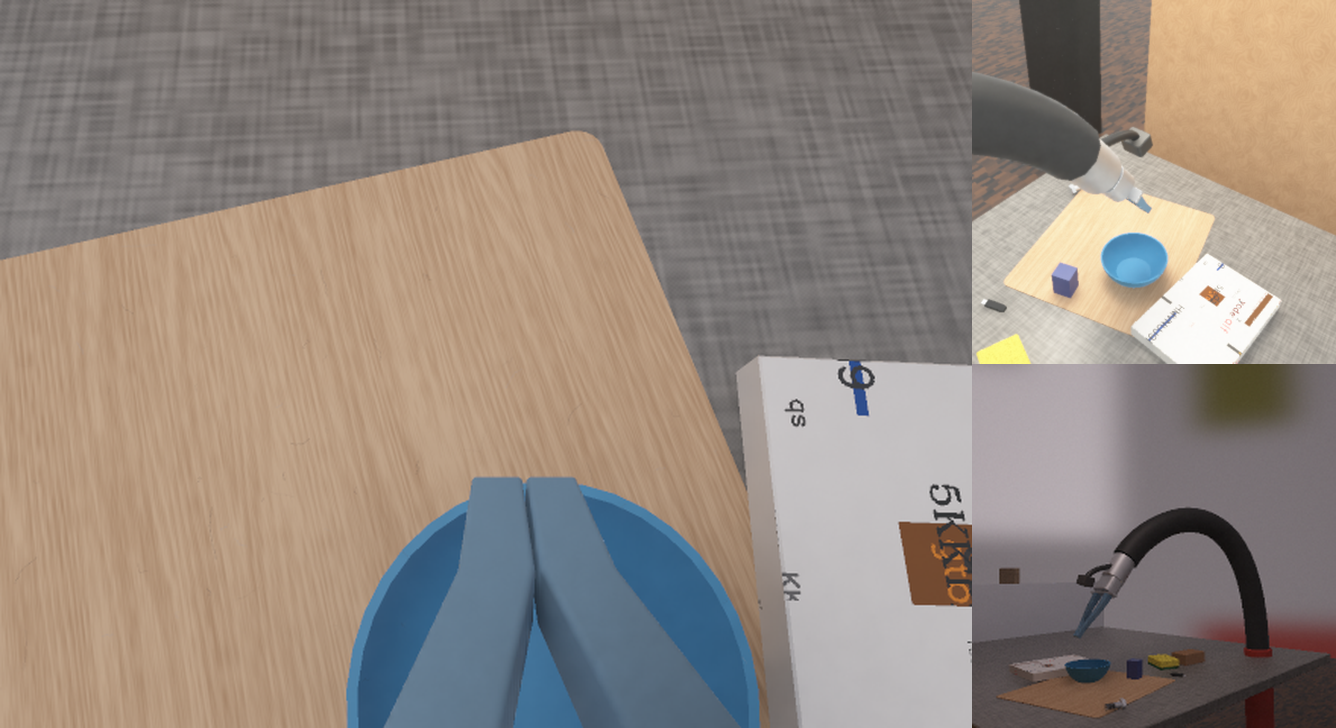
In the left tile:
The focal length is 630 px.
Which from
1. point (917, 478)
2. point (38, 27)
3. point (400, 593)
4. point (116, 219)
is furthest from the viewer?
point (38, 27)

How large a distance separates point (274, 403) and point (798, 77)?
0.918 feet

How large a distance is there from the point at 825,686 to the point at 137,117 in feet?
1.122

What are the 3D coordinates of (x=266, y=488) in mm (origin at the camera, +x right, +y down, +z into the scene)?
(-79, 45, 227)

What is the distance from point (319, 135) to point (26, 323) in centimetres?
13.9

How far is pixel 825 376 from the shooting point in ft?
0.743

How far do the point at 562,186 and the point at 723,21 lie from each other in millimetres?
128

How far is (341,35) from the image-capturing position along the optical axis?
297mm

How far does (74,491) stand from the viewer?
225mm

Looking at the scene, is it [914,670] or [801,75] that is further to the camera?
[801,75]

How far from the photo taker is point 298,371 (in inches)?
9.53

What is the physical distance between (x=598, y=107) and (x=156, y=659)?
28.1 cm

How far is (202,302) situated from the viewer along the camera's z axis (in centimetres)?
25.0

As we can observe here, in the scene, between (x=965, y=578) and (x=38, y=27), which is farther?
(x=38, y=27)

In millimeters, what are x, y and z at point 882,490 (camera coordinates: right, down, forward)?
(134, 43, 214)

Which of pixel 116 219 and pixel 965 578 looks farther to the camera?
pixel 116 219

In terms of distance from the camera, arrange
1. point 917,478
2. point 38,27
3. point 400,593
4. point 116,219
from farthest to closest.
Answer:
point 38,27
point 116,219
point 917,478
point 400,593

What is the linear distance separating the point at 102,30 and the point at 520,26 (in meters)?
0.195

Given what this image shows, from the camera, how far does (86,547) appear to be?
0.219 meters

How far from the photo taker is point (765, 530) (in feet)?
0.715

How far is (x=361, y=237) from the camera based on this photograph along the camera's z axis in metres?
0.261

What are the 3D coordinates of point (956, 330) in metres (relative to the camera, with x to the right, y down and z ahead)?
(0.193, -0.013, 0.259)

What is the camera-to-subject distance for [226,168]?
0.892 feet
